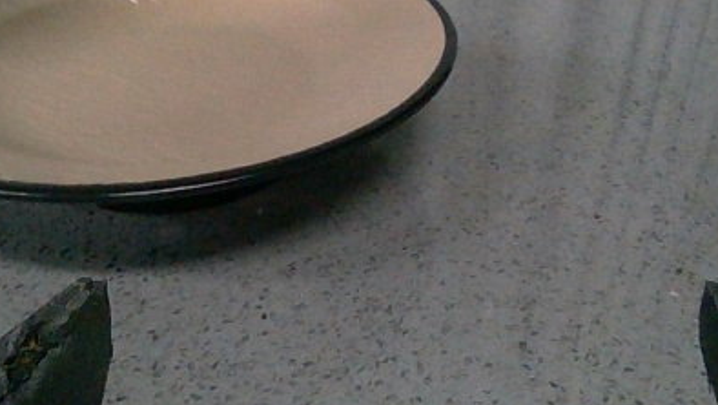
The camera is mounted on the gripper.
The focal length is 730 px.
Q: Estimate how far the plate at (x=148, y=57) sits to the left or right of the gripper tips. Reply in plain English.
A: Looks like 90 millimeters to the left.
Q: Tool tip moves 320 millimeters along its heading. Still short of the plate at (x=148, y=57) afterwards?
A: no
